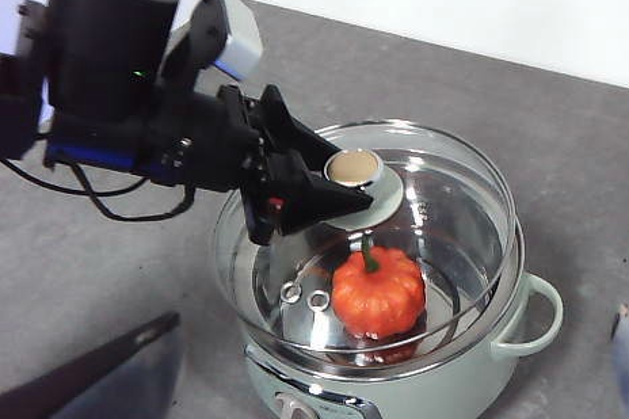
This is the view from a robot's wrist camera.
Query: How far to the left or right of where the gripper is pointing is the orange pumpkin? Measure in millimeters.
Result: Left 18 millimetres
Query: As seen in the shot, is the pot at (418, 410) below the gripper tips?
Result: Yes
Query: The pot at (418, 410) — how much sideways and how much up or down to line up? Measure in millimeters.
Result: Right 14 millimetres / down 225 millimetres
